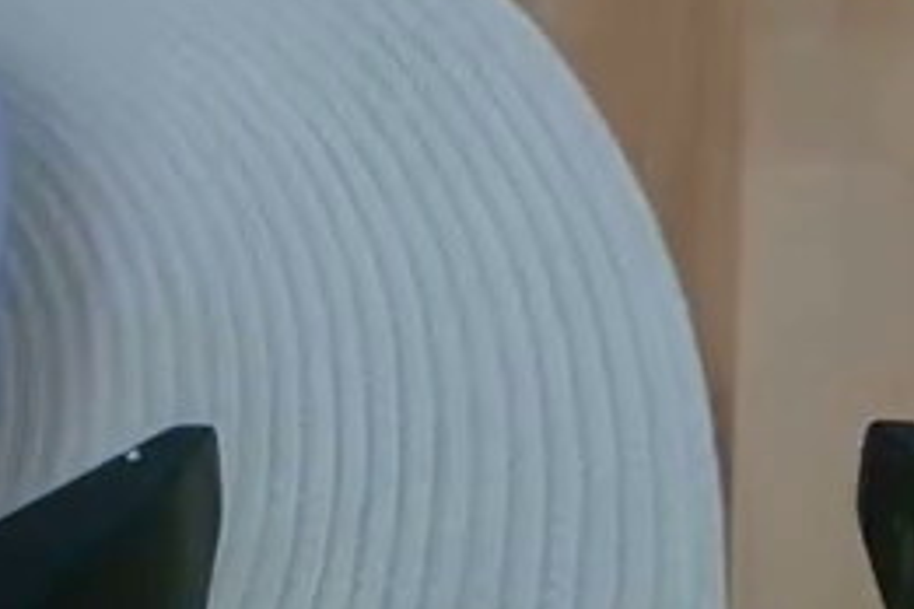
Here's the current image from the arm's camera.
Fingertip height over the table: 6.5 cm
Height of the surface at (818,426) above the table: 0.0 cm
